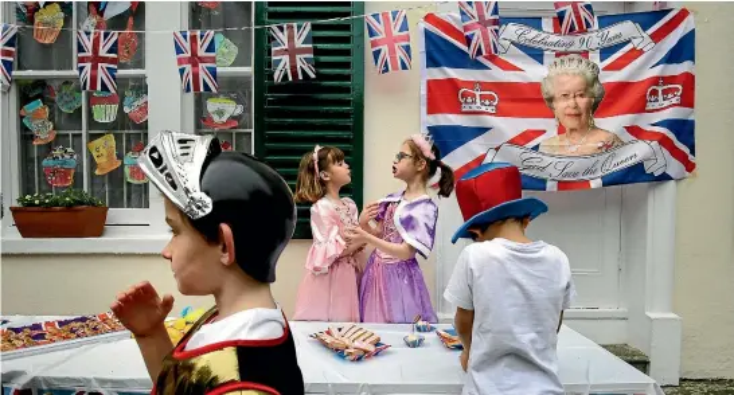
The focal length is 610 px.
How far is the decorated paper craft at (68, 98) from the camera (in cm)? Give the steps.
Edge pixels: (68, 80), (68, 113)
Actual size ≈ 21.3 cm
Size in pixels = 113 - 80 = 33 px
Distance = focal length · actual size / size in pixels = 610 · 21.3 / 33 = 393.7 cm
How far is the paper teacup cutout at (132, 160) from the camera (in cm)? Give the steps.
Edge pixels: (136, 142), (141, 184)
Actual size ≈ 27.3 cm
Size in pixels = √((141 - 136)² + (184 - 142)²) = 42 px
Distance = focal length · actual size / size in pixels = 610 · 27.3 / 42 = 396.5 cm
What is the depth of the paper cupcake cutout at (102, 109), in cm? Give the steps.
Edge pixels: (104, 92), (104, 123)
Actual size ≈ 20.2 cm
Size in pixels = 123 - 92 = 31 px
Distance = focal length · actual size / size in pixels = 610 · 20.2 / 31 = 397.5 cm
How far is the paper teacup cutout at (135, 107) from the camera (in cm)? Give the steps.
Edge pixels: (135, 90), (135, 123)
Actual size ≈ 21.4 cm
Size in pixels = 123 - 90 = 33 px
Distance = focal length · actual size / size in pixels = 610 · 21.4 / 33 = 395.6 cm
